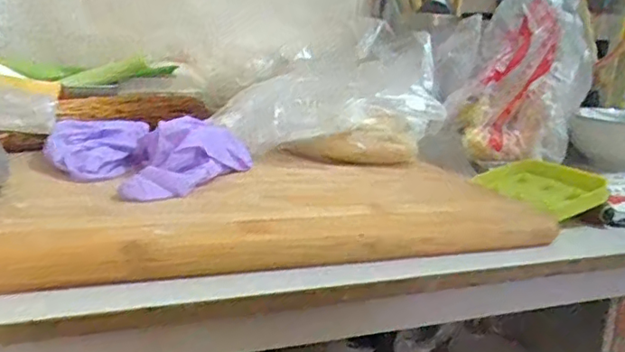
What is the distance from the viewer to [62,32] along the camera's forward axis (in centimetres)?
73.7

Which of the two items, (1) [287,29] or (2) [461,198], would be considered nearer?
(2) [461,198]

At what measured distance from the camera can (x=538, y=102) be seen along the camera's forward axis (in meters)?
0.596

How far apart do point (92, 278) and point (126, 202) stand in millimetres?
79

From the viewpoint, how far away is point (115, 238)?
29.0 centimetres

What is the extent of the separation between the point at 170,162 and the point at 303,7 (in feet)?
1.606

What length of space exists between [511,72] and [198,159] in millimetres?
349

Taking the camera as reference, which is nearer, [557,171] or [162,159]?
[162,159]

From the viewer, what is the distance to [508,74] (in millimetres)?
585

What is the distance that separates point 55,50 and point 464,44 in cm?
50.6

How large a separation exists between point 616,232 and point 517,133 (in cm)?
19.2

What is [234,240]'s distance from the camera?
0.313 metres

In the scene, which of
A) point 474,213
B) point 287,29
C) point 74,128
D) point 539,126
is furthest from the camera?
point 287,29

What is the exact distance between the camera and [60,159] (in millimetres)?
402

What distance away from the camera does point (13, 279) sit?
271 millimetres

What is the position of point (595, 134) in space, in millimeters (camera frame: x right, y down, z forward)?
(310, -45, 631)

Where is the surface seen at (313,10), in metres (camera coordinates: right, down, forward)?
(0.002, -0.235, 0.815)

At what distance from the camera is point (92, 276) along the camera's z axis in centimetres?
28.3

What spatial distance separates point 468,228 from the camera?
369 mm

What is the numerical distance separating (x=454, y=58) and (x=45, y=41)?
0.503 m

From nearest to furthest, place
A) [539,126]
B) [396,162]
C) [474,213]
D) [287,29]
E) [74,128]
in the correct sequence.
1. [474,213]
2. [74,128]
3. [396,162]
4. [539,126]
5. [287,29]

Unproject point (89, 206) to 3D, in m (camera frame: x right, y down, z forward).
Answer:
(-0.133, 0.018, 0.345)
